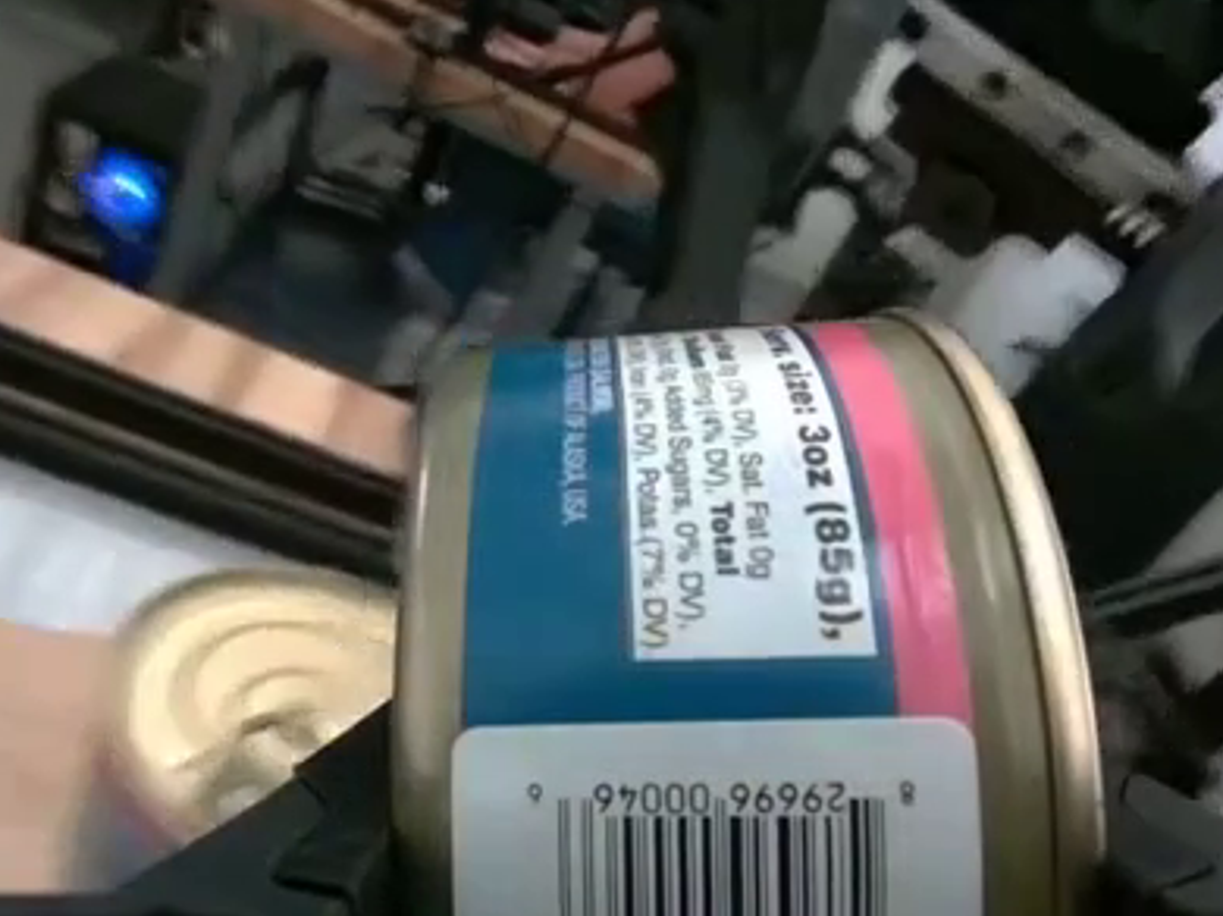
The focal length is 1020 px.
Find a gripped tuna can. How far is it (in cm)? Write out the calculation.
Pixel: (751, 807)
Edges: (397, 709), (1090, 690)
Size in the image = sqrt((1090 - 397)^2 + (709 - 690)^2) = 693 px
Real size: about 4.6 cm
Distance from the camera = focal length * real size / size in the image = 1020 * 4.6 / 693 = 6.8 cm
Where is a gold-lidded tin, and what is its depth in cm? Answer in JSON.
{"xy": [1001, 547], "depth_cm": 7.0}
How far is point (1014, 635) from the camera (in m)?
0.067
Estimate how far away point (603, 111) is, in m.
1.709
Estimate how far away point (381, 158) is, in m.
2.669
